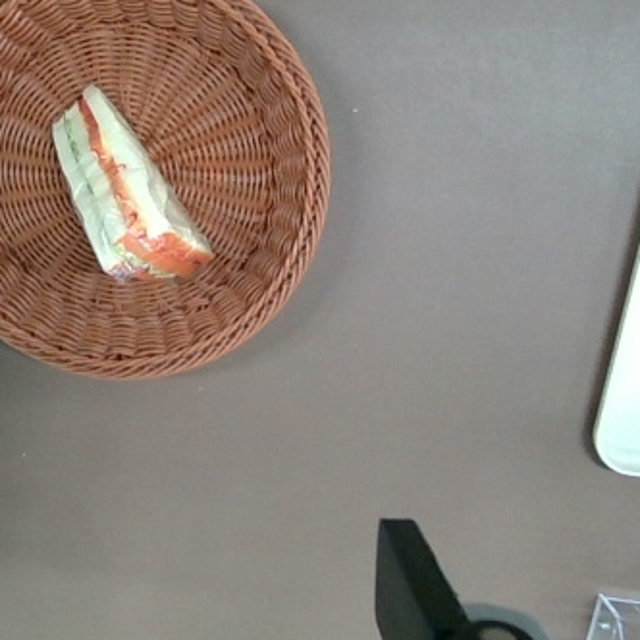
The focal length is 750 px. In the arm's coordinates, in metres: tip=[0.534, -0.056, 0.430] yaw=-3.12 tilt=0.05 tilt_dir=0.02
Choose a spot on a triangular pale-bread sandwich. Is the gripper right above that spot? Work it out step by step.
Triangular pale-bread sandwich: at (126, 187)
Going straight down, the gripper lands at: (228, 270)
Gap right in the image ≈ -0.061 m
Gap up in the image ≈ 0.065 m
Image right, in the arm's axes = (cos(yaw), sin(yaw)) = (cos(-3.12), sin(-3.12)) = (-1.000, -0.022)
Image up, in the arm's axes = (-sin(yaw), cos(yaw)) = (0.022, -1.000)
Move = gap right · image right + gap up · image up = -0.061 · (-1.000, -0.022) + 0.065 · (0.022, -1.000) = (0.062, -0.064) m
Target = tip + move = (0.534, -0.056) + (0.062, -0.064) = (0.596, -0.120) m
Length of the move = √(0.062² + (-0.064)²) = 0.089 m
Lined up (within 0.02 m)? 0.089 ≥ 0.02, so no
